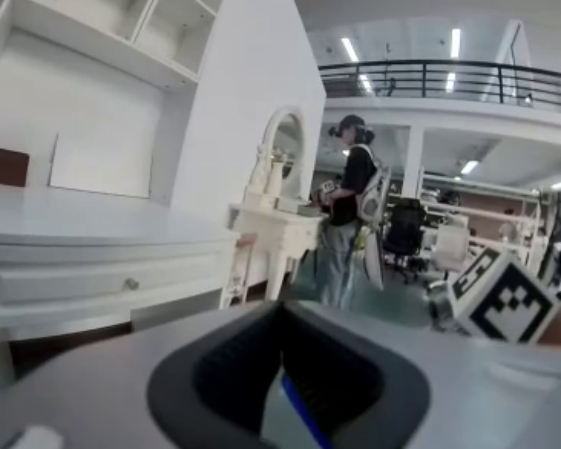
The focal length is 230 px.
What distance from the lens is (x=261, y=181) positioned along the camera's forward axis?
159.3cm

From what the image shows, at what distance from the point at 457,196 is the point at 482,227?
1240 mm

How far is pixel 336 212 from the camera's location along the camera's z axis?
60.98 inches

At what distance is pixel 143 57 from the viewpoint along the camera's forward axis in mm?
582

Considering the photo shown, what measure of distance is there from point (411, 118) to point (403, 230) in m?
1.851

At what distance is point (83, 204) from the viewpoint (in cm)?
53.8

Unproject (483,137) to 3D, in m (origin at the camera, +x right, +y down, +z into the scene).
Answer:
(3.393, -1.312, 2.910)

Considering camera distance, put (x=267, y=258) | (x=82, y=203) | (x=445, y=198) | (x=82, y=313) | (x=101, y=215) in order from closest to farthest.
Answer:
(x=82, y=313) → (x=101, y=215) → (x=82, y=203) → (x=267, y=258) → (x=445, y=198)

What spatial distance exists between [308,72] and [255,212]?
1.488 meters

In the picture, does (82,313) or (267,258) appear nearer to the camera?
(82,313)

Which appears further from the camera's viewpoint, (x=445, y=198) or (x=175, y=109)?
(x=445, y=198)

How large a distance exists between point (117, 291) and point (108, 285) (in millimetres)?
26

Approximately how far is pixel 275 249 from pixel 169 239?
0.830m

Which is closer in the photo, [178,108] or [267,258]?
[178,108]

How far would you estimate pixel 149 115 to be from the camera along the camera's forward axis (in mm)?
854

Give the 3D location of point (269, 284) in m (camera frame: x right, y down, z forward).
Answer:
(-0.063, 0.336, 1.289)

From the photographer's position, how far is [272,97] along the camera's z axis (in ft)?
4.914

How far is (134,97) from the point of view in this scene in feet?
2.533

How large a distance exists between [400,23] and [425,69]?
2051mm

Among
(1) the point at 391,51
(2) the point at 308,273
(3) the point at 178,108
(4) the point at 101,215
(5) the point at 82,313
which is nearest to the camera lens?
(5) the point at 82,313

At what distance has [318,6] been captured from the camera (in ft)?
12.665

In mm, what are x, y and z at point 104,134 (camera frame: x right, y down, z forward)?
(-694, -334, 722)

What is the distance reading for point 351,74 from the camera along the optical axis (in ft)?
12.925
